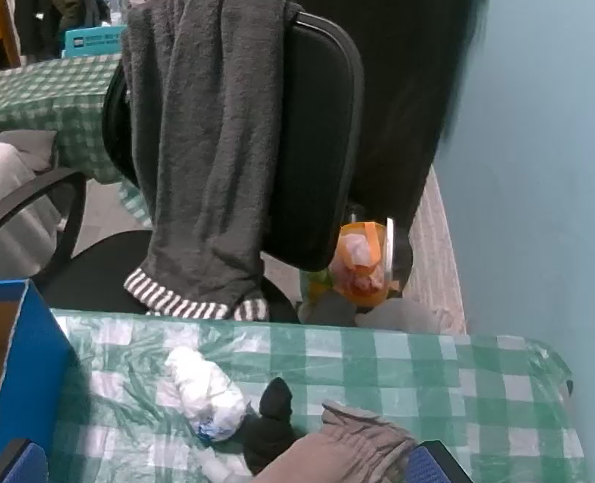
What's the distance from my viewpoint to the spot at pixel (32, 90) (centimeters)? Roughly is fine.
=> 150 centimeters
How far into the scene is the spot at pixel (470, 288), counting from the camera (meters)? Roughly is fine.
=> 0.82 meters
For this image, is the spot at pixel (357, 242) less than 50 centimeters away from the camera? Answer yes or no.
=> No
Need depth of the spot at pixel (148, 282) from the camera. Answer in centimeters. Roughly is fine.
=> 74 centimeters
